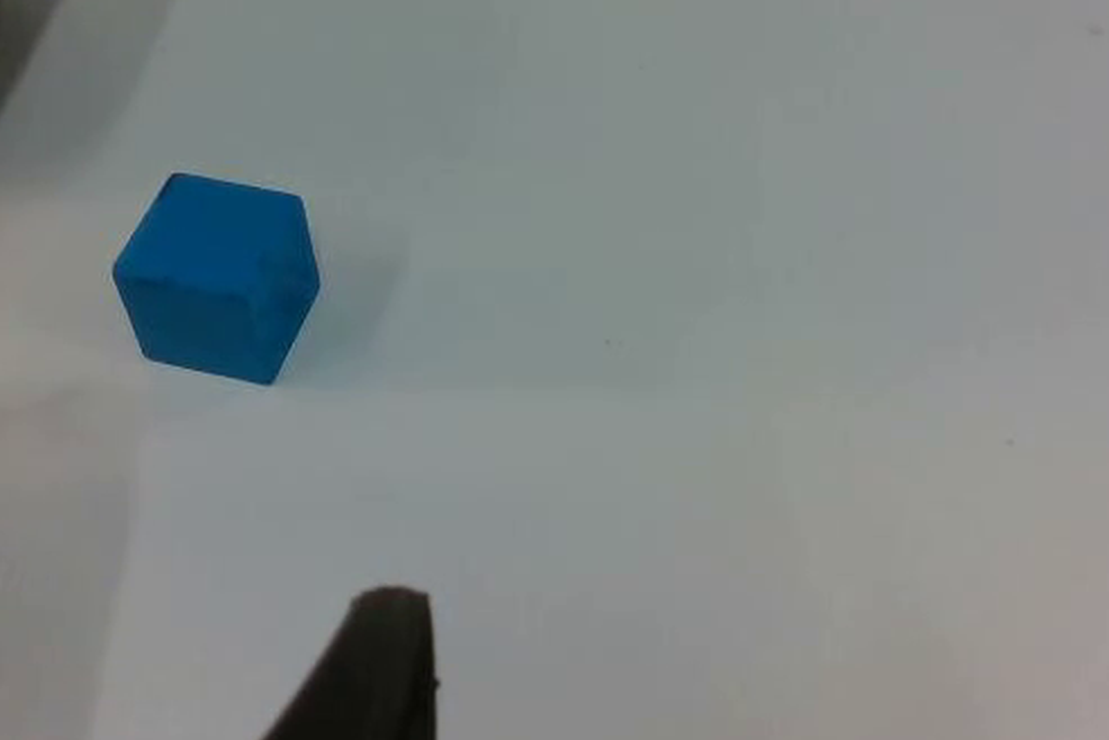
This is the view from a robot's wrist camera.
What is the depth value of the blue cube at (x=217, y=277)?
44.9 centimeters

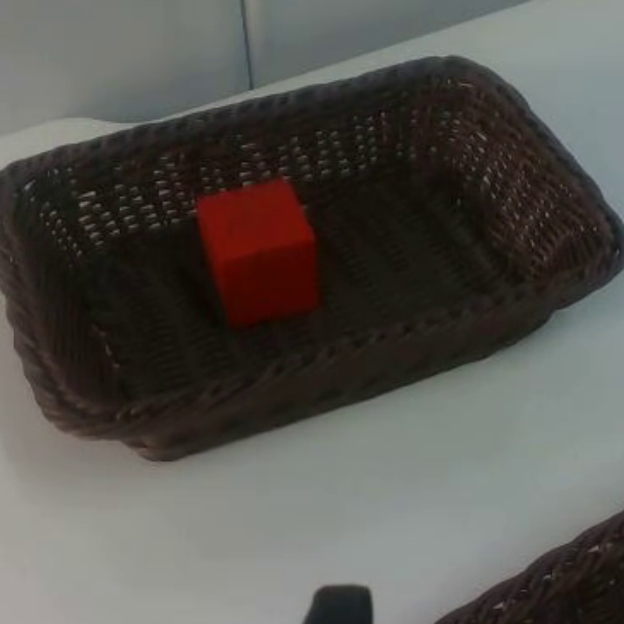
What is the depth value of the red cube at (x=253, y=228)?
51.6 centimeters

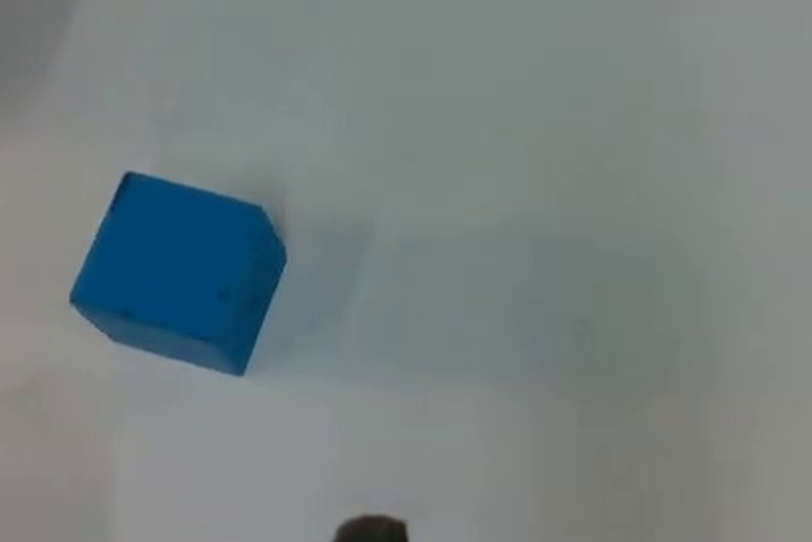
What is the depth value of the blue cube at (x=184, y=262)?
39.2 centimeters

